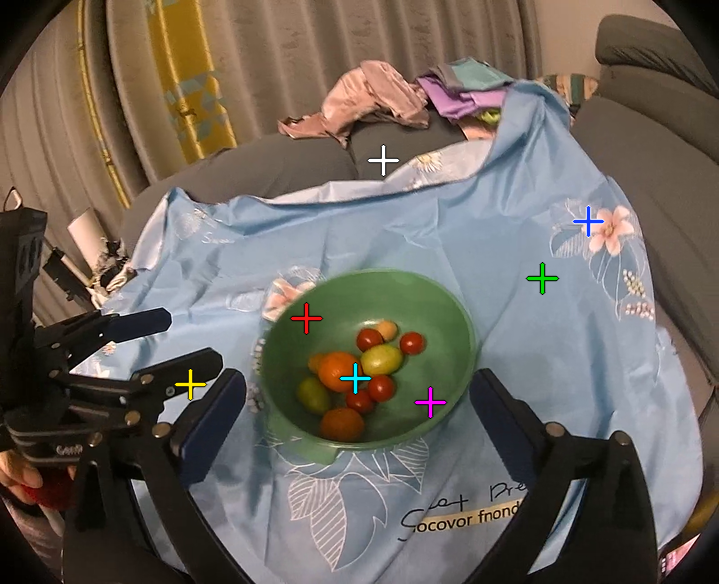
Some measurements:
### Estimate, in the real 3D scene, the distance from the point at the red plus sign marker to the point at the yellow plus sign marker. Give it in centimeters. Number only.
20.4

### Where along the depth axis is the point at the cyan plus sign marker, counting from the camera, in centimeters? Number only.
27.7

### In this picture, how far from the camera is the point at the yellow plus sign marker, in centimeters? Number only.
11.3

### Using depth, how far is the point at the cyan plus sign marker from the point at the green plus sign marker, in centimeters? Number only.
32.1

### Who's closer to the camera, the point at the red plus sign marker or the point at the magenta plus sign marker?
point at the magenta plus sign marker

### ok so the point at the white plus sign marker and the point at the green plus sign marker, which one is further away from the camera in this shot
point at the white plus sign marker

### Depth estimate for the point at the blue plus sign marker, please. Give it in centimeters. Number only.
37.0

